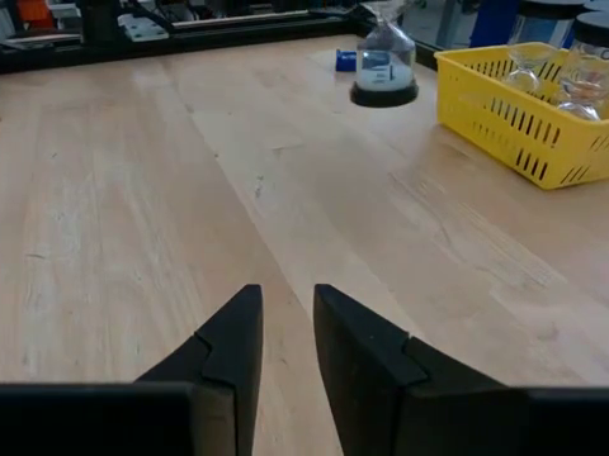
Input: Is the gripper going to be short of the yellow tray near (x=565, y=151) even after moving 0.3 meters in the direction it points? (Y/N)
Output: N
Input: what's the in-plane offset to the yellow tray from the tool tip's line
Output: right: 0.190 meters, then up: 0.010 meters
